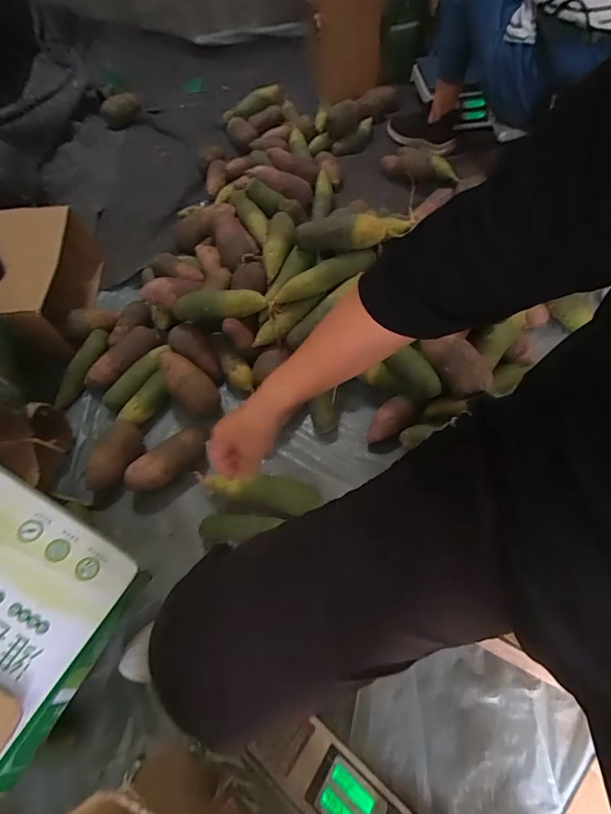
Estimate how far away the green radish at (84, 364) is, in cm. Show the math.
Opposite edges: (102, 329), (58, 409)
Actual span ≈ 19.7 cm
Span in pixels = √((102 − 58)² + (409 − 329)²) = 91 px
Focal length ≈ 390 px
Depth = focal length × actual span ÷ span in pixels = 390 × 19.7 ÷ 91 = 84.4 cm
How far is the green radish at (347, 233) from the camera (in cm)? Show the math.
Opposite edges: (295, 230), (412, 227)
Actual span ≈ 22.9 cm
Span in pixels = √((412 − 295)² + (230 − 227)²) = 117 px
Depth = focal length × actual span ÷ span in pixels = 390 × 22.9 ÷ 117 = 76.3 cm
